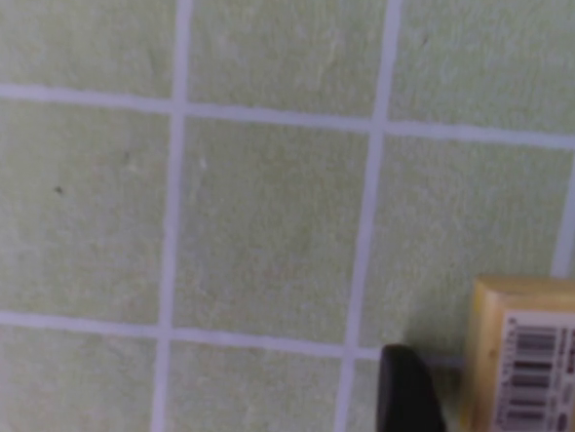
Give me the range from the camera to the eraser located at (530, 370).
About 12.6 cm from the camera.
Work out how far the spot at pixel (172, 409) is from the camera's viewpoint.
I'd say 14.1 cm.
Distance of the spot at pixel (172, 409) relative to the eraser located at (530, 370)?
I get 8.1 cm.
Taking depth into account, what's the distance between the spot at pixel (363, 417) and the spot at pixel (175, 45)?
Close to 9.5 cm.
